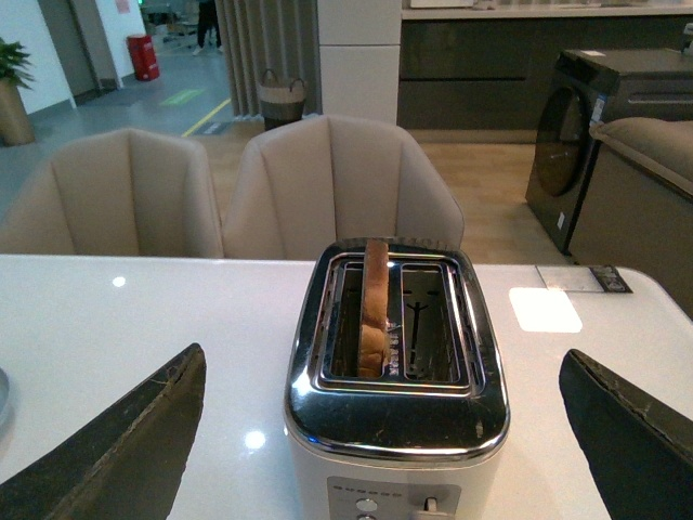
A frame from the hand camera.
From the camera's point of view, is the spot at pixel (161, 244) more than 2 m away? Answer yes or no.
No.

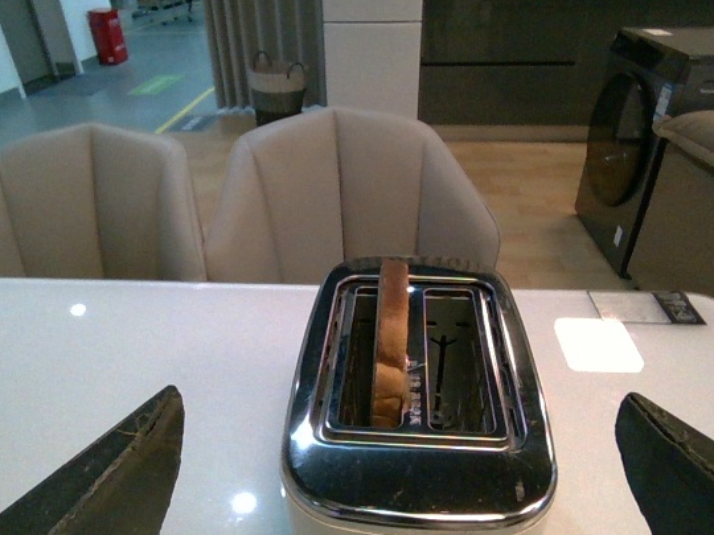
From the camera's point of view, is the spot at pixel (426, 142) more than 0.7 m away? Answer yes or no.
Yes.

